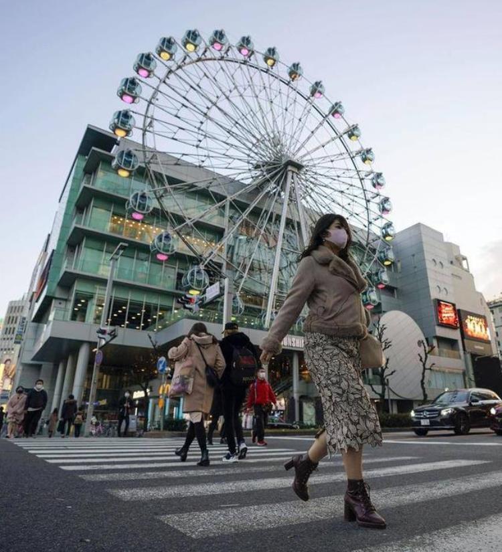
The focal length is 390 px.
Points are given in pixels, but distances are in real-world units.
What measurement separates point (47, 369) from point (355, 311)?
1518 inches

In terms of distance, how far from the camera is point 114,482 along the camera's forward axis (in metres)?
3.36

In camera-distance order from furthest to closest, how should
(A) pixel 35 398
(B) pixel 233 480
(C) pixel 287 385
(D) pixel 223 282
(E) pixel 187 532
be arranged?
(C) pixel 287 385, (D) pixel 223 282, (A) pixel 35 398, (B) pixel 233 480, (E) pixel 187 532

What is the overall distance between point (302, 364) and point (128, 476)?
102 ft

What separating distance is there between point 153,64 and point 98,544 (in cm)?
2168

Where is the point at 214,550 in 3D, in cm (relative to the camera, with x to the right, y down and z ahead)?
(-16, 120, 173)

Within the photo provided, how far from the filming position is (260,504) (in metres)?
2.63

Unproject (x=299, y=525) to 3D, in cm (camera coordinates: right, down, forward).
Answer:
(26, 136, 215)

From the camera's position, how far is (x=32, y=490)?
2959 mm

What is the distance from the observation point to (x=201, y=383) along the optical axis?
526cm

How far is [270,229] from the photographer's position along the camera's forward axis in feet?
87.2

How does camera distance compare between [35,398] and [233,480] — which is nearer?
[233,480]

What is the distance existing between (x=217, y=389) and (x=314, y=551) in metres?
4.40

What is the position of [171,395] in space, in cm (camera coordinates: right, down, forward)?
(-107, 161, 533)

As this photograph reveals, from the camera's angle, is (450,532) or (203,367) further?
(203,367)

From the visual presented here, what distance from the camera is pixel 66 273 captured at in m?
29.3

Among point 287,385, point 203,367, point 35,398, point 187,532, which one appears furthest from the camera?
point 287,385

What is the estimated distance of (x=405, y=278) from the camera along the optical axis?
5234cm

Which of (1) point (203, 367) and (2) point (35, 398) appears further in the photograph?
(2) point (35, 398)

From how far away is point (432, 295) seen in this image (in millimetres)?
49531

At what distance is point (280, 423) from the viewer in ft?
73.9

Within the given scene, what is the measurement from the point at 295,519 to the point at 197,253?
65.2ft

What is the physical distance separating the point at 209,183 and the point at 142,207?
471 cm
